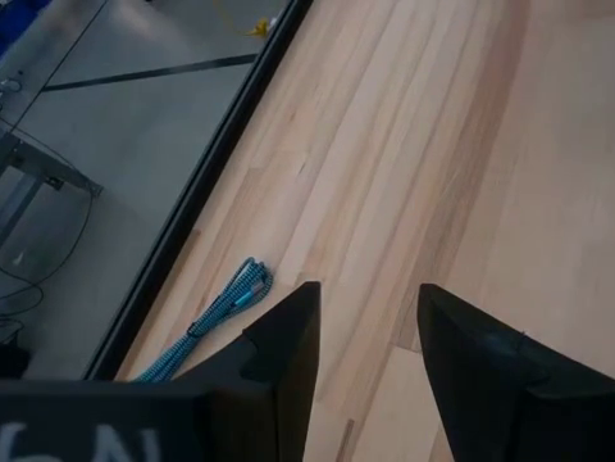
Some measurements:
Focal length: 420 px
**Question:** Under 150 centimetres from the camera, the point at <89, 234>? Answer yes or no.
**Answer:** No.

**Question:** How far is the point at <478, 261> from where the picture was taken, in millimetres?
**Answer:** Around 254 millimetres.

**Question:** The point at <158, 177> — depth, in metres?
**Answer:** Around 2.393 metres.

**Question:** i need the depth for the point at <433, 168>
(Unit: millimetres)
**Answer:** Around 306 millimetres.

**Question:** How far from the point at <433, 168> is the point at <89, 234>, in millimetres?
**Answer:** Around 2558 millimetres.

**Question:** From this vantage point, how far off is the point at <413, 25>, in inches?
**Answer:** Around 15.8 inches.

